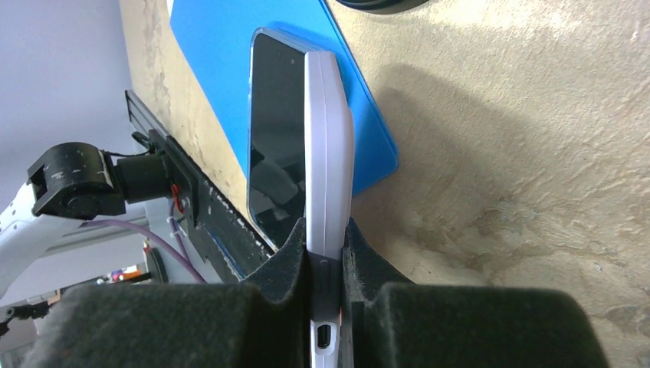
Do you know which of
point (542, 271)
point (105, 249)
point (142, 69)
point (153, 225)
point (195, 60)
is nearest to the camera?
point (542, 271)

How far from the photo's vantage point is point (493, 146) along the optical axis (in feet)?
0.391

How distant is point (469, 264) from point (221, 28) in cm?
22.8

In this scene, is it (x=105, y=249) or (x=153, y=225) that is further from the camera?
(x=105, y=249)

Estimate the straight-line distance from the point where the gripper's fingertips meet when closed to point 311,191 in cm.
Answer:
6.0

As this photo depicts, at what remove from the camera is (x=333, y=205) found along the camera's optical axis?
9.3cm

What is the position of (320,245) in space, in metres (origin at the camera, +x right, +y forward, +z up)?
(-0.003, 0.100, -0.017)

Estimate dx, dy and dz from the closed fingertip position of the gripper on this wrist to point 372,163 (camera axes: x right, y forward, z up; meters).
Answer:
(0.022, 0.016, 0.028)

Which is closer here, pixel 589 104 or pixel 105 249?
pixel 589 104

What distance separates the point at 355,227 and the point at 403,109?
5.8 cm

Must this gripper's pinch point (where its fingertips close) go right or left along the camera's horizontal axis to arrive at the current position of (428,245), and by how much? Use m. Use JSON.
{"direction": "right", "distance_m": 0.046}

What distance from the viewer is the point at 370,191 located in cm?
17.5

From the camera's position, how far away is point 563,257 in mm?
109

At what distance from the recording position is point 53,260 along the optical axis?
2.299ft

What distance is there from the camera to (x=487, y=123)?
0.390 ft

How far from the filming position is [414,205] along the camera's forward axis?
15.3 cm

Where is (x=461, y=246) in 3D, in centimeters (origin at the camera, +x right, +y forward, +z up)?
(5.4, 13.9, -2.4)

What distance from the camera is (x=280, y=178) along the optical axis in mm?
220

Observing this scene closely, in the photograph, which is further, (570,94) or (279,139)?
(279,139)

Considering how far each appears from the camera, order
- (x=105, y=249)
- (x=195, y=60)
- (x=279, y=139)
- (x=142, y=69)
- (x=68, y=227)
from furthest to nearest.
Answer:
1. (x=105, y=249)
2. (x=142, y=69)
3. (x=68, y=227)
4. (x=195, y=60)
5. (x=279, y=139)

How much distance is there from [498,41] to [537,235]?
6.7 centimetres

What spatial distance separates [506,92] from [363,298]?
0.296 feet

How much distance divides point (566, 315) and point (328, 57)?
0.344ft

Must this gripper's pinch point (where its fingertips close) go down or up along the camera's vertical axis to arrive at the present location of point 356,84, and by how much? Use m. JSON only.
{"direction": "up", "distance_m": 0.067}

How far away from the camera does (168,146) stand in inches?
18.41

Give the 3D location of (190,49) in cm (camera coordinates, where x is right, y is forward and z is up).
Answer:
(-12.2, 28.7, 12.2)

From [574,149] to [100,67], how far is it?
734 millimetres
